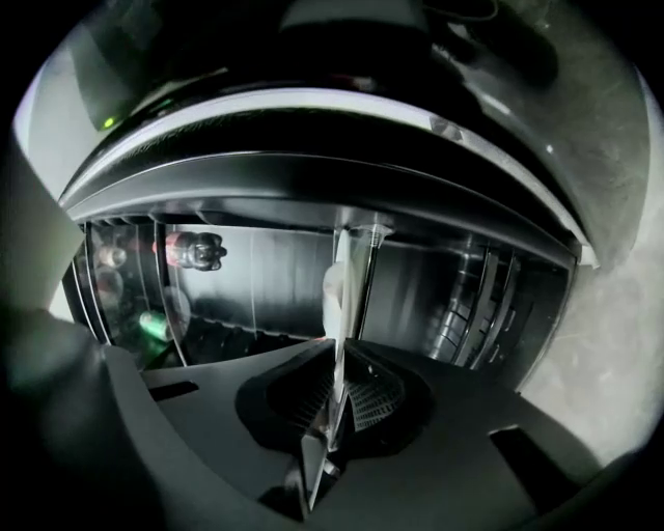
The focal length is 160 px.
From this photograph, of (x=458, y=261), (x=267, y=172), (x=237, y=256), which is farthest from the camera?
(x=237, y=256)

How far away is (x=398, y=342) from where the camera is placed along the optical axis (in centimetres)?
24.8

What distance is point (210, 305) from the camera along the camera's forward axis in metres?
0.355

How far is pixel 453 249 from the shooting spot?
22.0 cm

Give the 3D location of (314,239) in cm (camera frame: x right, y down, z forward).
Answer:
(-5.6, -5.5, 34.8)

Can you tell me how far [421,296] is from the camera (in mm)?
234

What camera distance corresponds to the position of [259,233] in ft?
1.091

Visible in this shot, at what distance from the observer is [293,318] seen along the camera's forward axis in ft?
1.236

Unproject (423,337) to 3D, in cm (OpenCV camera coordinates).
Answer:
(15.2, 13.5, 25.1)

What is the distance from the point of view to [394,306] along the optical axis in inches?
9.21

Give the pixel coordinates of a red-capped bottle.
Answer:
(191,249)

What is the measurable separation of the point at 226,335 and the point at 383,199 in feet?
1.569

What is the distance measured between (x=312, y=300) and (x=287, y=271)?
0.092 m

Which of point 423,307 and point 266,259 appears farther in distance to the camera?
point 266,259

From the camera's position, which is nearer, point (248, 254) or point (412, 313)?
point (412, 313)

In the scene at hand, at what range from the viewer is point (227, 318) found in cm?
36.5

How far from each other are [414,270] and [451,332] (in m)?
0.138

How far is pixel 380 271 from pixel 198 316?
1.682 ft
